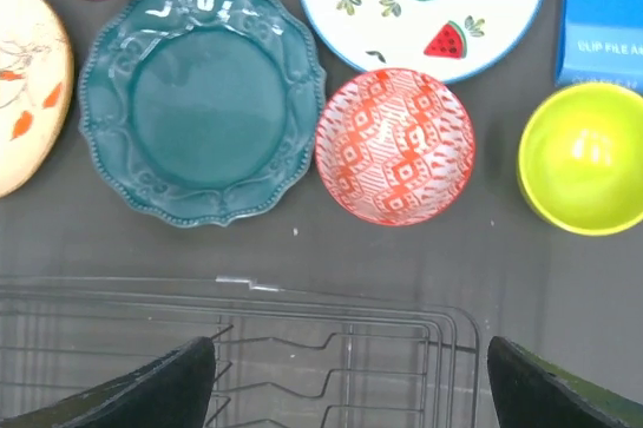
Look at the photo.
> In a left-right mirrored copy of this photo, which side shows the cream-yellow floral plate @ (27, 50), left or right?
right
> Which way does the teal scalloped plate @ (203, 87) travel if it's shoved outward, away from the photo's middle, left or right?
left
